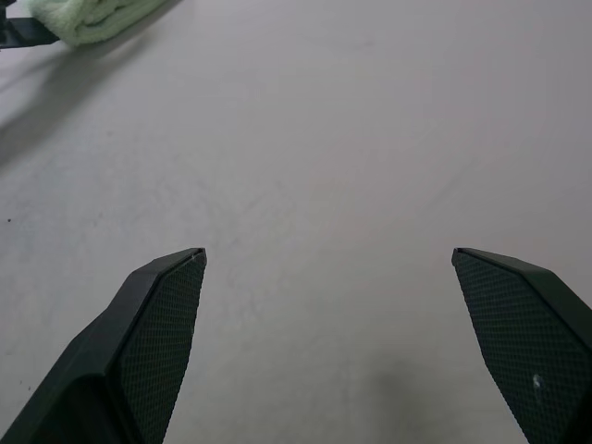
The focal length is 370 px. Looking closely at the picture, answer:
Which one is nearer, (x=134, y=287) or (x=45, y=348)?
(x=134, y=287)

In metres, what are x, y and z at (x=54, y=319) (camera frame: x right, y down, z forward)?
(-0.107, 0.044, 0.162)

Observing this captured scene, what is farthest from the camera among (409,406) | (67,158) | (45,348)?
(67,158)

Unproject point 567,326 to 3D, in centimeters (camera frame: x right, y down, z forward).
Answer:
(4.6, 1.7, 6.1)

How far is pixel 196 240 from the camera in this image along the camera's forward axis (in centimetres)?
16.9

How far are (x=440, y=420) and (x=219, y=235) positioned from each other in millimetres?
112

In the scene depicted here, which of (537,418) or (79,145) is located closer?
(537,418)

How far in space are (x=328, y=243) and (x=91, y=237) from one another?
12.4cm

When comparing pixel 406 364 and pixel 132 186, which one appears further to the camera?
pixel 132 186

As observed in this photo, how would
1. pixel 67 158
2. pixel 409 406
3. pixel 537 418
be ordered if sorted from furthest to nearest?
1. pixel 67 158
2. pixel 409 406
3. pixel 537 418

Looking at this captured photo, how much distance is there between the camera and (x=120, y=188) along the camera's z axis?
0.662ft

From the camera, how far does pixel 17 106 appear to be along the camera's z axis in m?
0.288

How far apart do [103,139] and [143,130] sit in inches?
1.18

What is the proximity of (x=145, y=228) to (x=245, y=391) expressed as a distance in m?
0.097

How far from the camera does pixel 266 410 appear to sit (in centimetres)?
12.0

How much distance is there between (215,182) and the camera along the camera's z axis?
7.39 inches

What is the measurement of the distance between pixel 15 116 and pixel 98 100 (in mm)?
77

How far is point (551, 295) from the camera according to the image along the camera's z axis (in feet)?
0.219

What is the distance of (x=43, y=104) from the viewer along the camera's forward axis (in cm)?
28.0

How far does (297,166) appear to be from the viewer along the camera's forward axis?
181 millimetres

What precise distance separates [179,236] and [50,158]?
0.435ft

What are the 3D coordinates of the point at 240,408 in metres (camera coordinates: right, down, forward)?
(-0.017, 0.062, 0.120)

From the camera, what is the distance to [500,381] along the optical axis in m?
0.080
